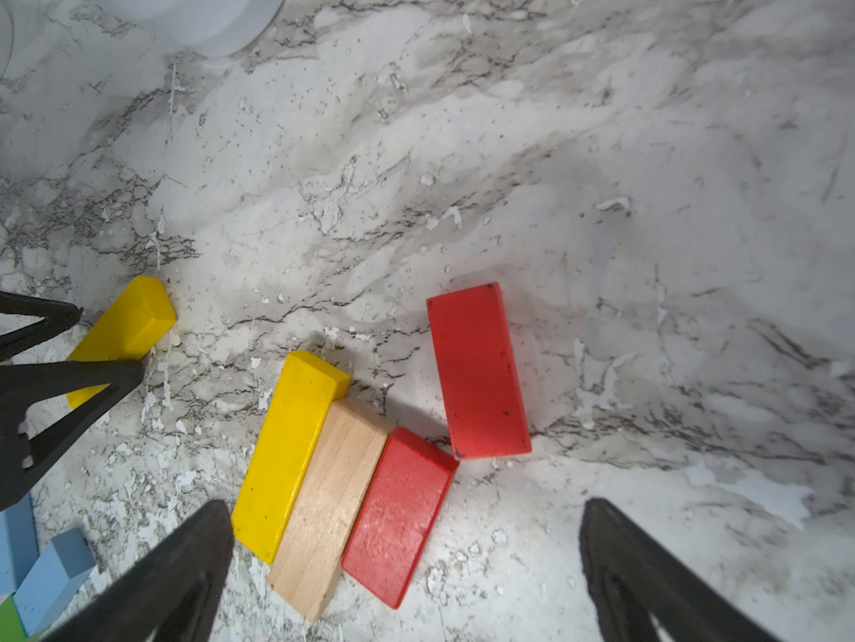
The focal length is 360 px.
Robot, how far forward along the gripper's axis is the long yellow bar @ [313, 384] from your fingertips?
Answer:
That'd be 7 cm.
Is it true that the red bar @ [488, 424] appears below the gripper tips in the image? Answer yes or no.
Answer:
No.
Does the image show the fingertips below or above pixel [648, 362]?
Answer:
In the image, the fingertips are below pixel [648, 362].
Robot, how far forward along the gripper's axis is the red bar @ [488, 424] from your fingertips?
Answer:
That'd be 4 cm.
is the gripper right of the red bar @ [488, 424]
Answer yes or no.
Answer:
No.
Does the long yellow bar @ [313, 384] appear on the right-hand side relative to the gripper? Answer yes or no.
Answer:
No.
